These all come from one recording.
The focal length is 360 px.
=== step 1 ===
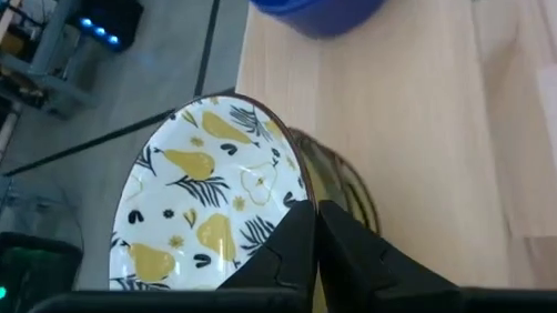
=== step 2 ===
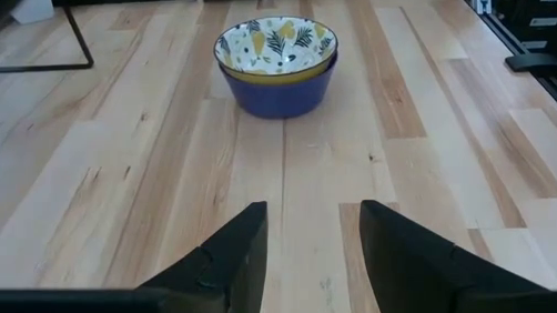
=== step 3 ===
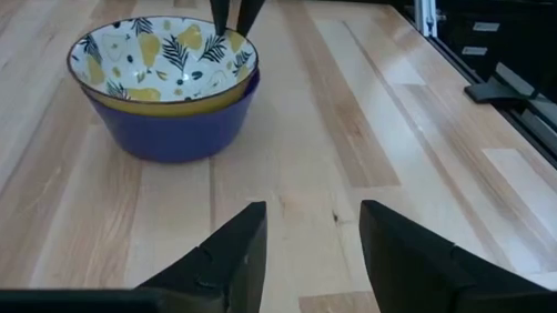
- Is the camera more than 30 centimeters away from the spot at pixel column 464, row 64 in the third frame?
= Yes
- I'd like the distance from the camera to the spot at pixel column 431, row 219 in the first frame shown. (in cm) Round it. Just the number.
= 19
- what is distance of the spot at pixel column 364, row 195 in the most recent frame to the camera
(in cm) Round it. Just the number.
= 24
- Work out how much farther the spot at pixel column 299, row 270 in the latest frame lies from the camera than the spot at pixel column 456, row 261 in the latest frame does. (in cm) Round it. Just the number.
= 13
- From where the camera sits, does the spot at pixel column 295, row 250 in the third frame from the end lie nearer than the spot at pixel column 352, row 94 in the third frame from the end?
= Yes
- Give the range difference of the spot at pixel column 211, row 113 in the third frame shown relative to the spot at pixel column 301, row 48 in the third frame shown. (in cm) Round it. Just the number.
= -19
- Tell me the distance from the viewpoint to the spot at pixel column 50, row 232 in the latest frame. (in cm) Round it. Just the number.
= 20
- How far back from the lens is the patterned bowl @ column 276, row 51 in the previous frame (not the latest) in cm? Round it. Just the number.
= 40
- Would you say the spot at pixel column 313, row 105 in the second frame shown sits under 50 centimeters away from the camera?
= Yes
